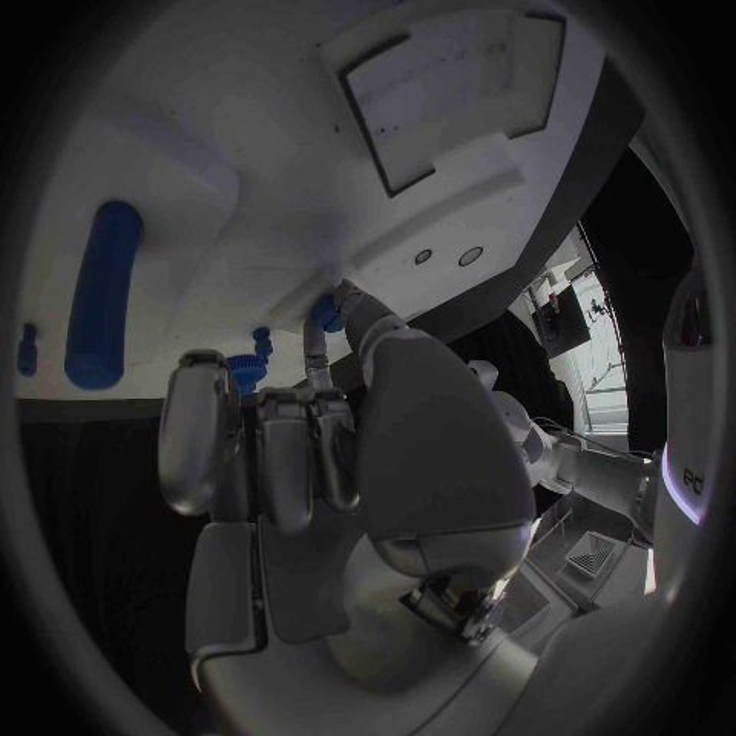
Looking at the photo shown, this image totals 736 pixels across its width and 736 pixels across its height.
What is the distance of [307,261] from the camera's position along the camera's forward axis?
10.5cm

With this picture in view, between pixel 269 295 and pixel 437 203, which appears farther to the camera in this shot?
pixel 269 295

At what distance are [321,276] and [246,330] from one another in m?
0.07

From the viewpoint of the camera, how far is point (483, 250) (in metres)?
0.14

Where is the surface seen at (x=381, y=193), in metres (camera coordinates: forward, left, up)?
(0.082, -0.009, 0.064)

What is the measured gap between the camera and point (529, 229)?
0.447 feet

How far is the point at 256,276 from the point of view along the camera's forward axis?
0.10 metres

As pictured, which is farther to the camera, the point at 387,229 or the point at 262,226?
the point at 387,229

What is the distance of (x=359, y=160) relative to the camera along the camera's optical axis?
6.4 cm

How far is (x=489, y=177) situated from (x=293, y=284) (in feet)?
0.41

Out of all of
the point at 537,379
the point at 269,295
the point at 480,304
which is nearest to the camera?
the point at 269,295

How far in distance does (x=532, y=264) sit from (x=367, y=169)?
1.007ft

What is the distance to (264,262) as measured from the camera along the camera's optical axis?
92 millimetres

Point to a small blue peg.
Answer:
(324, 315)

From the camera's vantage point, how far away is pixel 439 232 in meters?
0.11

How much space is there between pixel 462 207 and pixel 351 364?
0.29 m

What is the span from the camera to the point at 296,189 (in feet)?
0.21

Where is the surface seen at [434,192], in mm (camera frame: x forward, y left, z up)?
(88, -37, 72)
